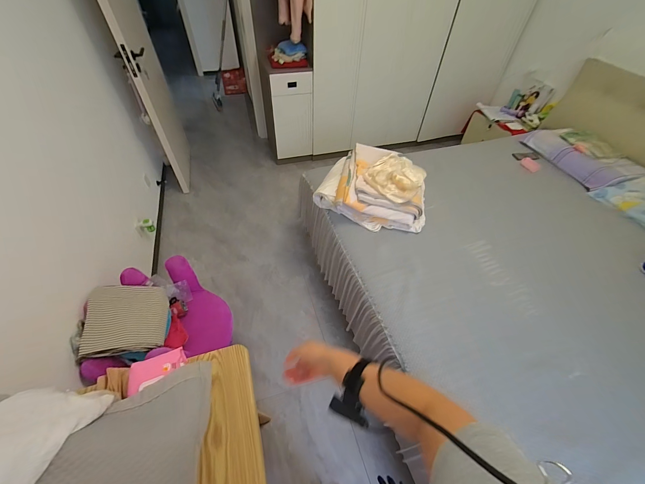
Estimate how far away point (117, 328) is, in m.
1.017
